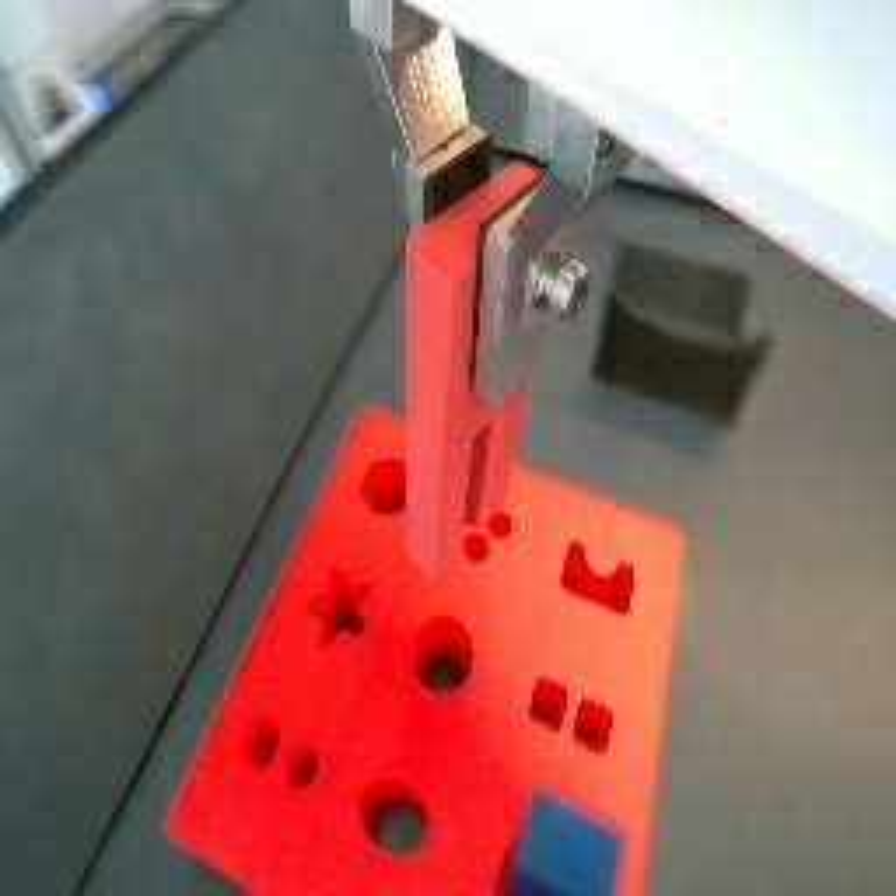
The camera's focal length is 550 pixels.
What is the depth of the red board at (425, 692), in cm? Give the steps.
Actual span ≈ 22.8 cm
Edges: (259, 630), (655, 779)
Span in the image = √((655 - 259)² + (779 - 630)²) = 423 px
Distance from the camera = focal length × actual span / span in the image = 550 × 22.8 / 423 = 29.6 cm
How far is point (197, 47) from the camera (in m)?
0.429
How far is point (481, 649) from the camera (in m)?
0.317
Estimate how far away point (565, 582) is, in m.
0.364
